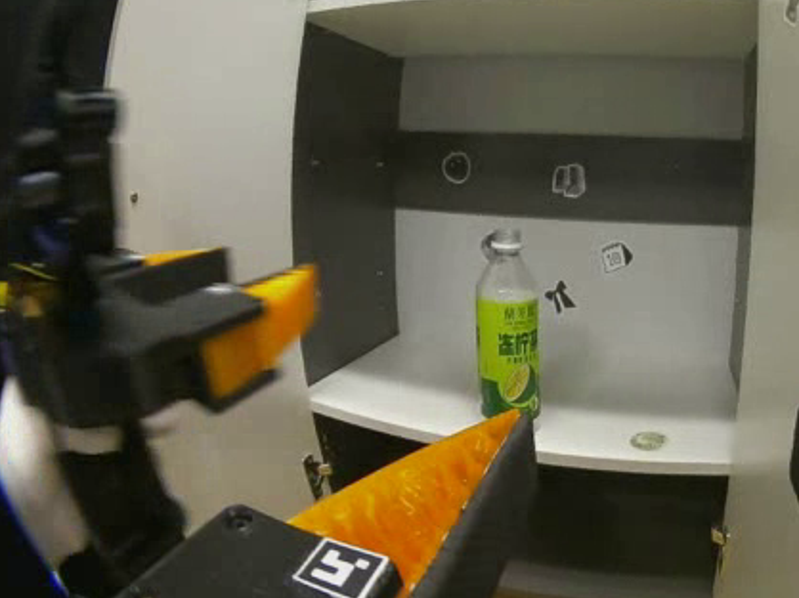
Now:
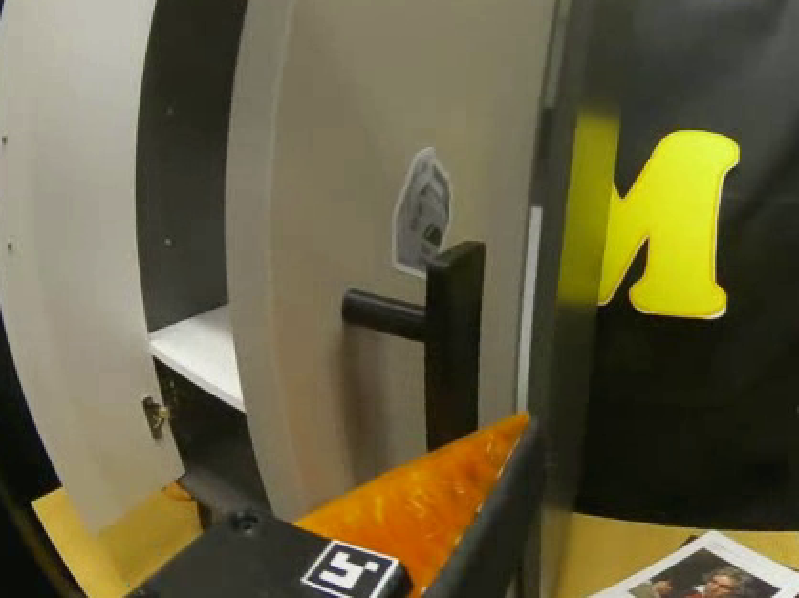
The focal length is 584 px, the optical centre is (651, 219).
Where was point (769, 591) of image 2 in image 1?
out of view
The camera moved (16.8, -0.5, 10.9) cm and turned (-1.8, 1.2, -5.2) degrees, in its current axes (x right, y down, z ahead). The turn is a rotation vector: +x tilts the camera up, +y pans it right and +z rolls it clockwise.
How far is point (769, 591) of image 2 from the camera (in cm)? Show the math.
Same point in image 1: out of view, so can't triangulate
Depth ≈ 49.9 cm
